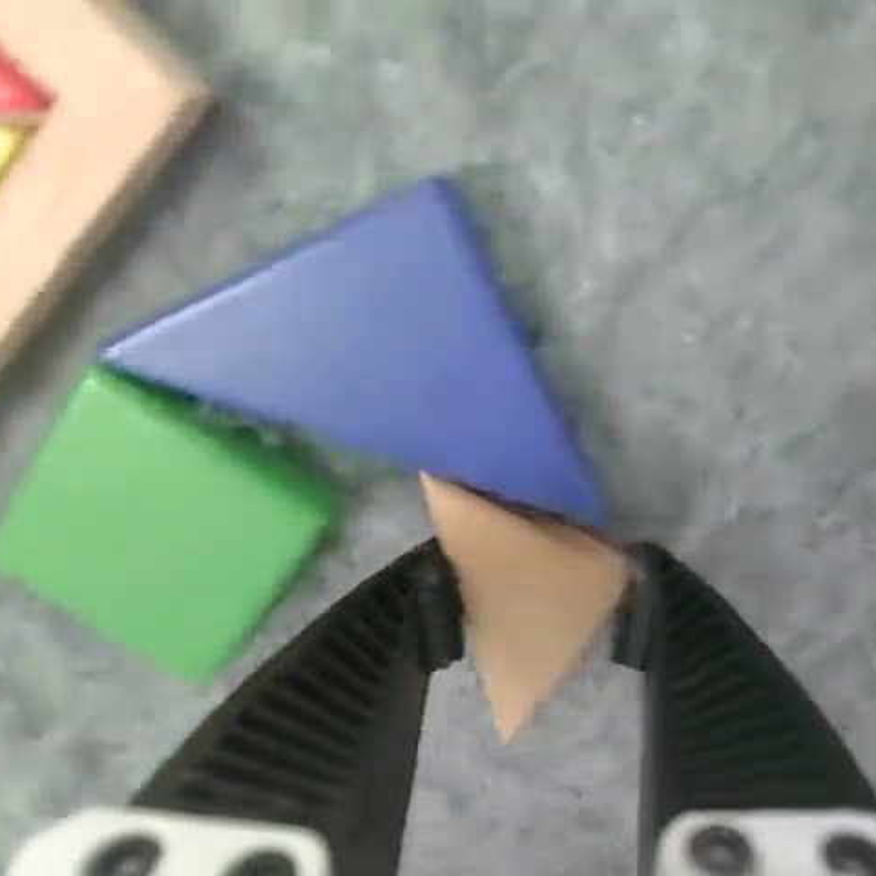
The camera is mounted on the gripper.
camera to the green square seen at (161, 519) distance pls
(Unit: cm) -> 11.1 cm
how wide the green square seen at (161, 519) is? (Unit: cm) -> 3.6 cm
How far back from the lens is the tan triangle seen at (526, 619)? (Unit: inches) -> 4.6 in
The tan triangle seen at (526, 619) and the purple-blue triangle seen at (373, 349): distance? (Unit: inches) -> 1.7 in
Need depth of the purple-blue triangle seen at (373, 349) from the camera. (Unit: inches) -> 4.0 in
